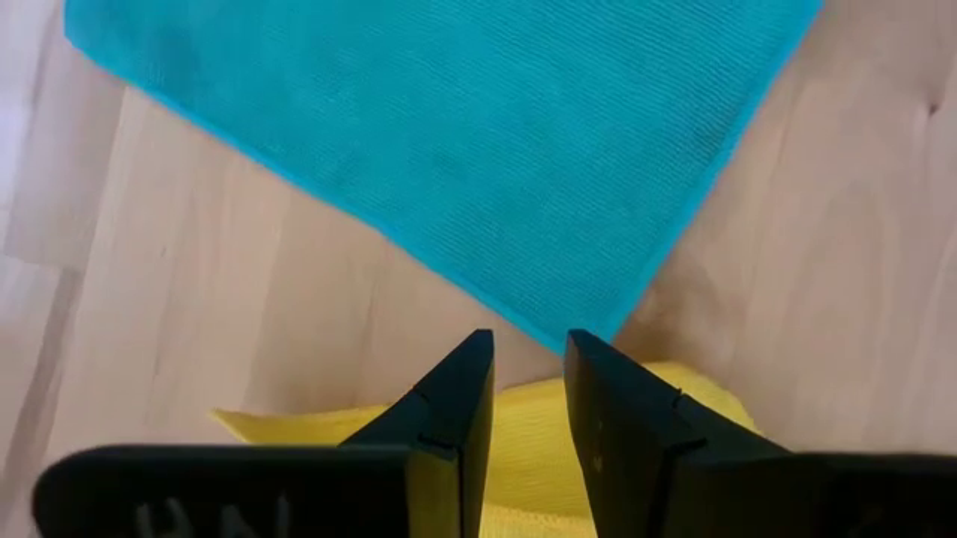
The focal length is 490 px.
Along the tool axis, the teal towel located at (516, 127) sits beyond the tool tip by 10.0 cm.
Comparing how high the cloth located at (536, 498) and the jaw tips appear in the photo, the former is lower.
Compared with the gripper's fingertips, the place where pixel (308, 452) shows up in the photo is lower.
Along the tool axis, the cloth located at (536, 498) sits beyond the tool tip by 4.1 cm.
